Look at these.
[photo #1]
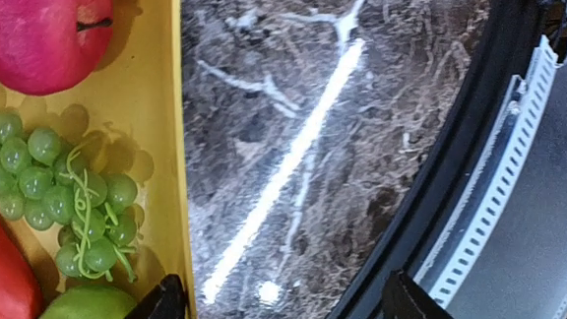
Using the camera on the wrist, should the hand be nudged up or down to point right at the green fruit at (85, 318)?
Down
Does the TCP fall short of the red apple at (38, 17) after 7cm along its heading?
No
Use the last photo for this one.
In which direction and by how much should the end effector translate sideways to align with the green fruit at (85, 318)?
Left by 8.7cm
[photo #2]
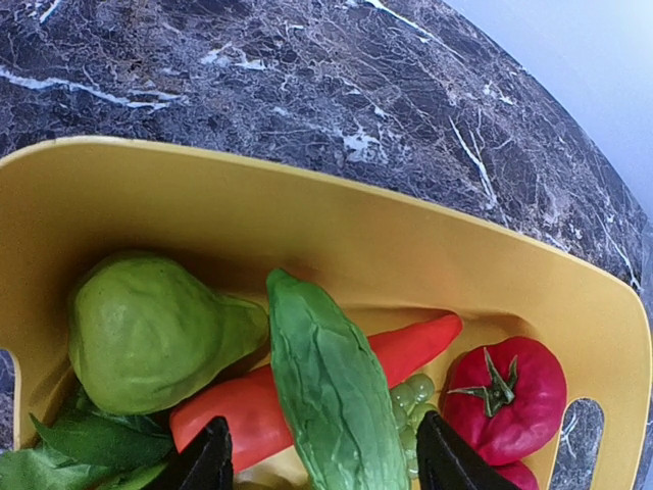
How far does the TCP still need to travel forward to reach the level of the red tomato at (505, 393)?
Around 4.6cm
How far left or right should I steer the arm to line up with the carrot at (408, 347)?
Right by 4.5cm
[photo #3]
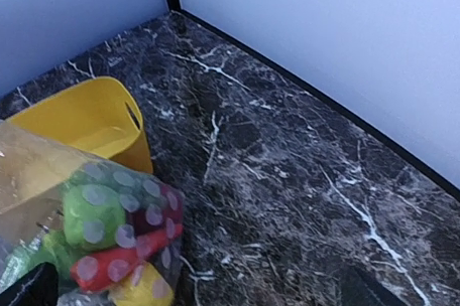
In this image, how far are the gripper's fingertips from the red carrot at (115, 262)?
Around 25.0cm
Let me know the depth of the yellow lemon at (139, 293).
Around 33.4cm
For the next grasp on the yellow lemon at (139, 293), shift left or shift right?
Left
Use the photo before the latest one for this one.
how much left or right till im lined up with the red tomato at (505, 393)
Right by 9.4cm
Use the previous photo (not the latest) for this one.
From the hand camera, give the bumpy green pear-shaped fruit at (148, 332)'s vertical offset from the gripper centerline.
Up by 2.0cm
